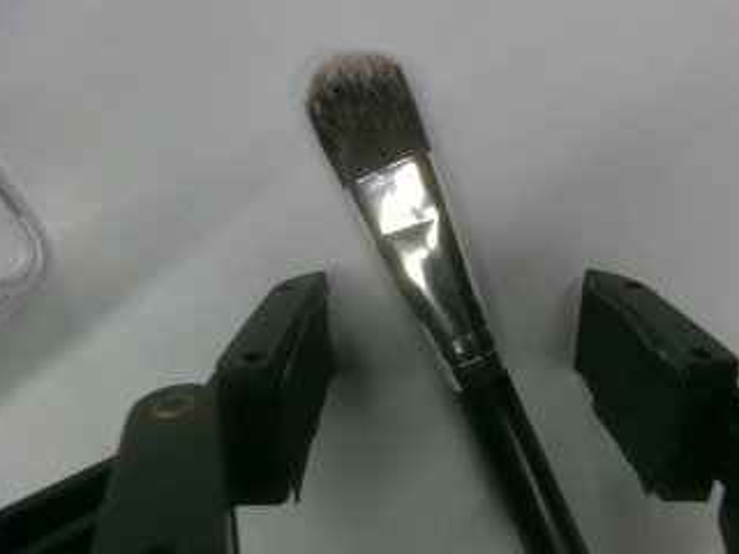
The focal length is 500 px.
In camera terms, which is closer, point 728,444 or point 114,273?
point 728,444

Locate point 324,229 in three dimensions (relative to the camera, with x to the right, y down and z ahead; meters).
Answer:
(-0.009, -0.010, 0.105)

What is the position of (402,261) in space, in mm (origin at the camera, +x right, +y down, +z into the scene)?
(7, -3, 99)

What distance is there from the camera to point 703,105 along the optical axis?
0.10 metres

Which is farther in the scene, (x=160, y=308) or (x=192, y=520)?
(x=160, y=308)

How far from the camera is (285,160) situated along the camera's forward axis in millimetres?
104

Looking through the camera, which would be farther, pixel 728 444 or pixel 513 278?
pixel 513 278

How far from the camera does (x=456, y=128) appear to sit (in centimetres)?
10.2

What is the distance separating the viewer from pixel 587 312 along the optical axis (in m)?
0.08

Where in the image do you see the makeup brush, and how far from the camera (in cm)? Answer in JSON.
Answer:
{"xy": [407, 231], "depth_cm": 9.9}

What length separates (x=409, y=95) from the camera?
0.323 feet

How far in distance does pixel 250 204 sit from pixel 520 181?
2.20 inches

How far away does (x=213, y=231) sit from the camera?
4.18 inches

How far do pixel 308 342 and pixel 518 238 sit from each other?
0.05 m

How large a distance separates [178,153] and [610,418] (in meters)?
0.10

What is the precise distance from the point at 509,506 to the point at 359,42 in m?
0.10

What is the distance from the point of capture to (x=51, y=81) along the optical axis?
10.6 cm

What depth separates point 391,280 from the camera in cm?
10.4
